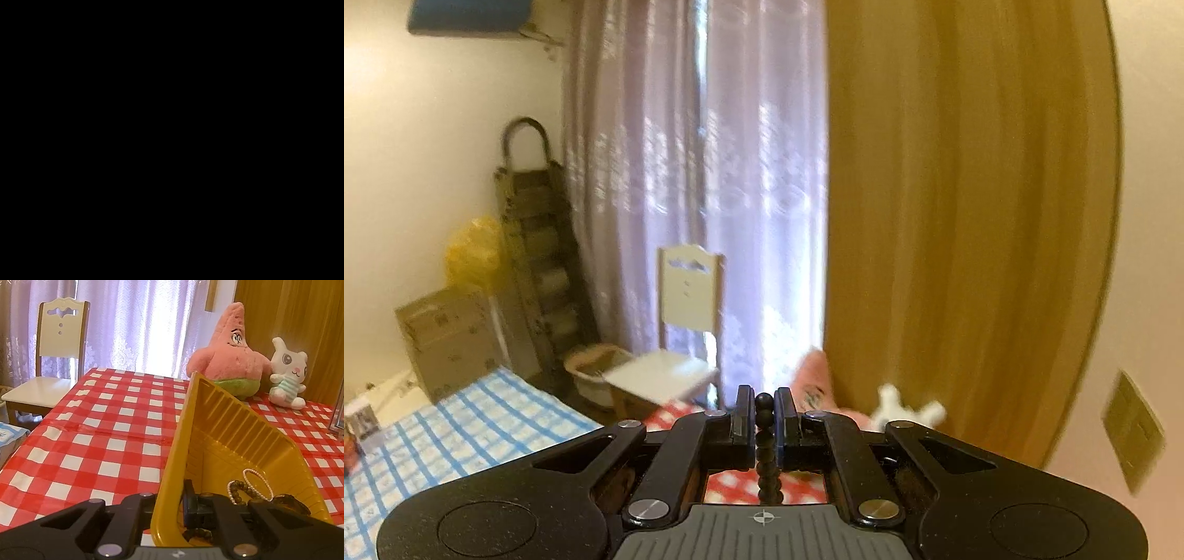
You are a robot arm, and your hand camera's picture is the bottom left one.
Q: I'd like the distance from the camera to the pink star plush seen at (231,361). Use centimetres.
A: 49.7cm
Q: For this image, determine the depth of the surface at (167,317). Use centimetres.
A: 133.6cm
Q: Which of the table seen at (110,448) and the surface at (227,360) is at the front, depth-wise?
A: The table seen at (110,448)
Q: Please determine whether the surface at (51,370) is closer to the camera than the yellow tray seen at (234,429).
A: No
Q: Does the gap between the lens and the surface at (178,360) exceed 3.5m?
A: No
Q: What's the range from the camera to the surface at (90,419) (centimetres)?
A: 39.3cm
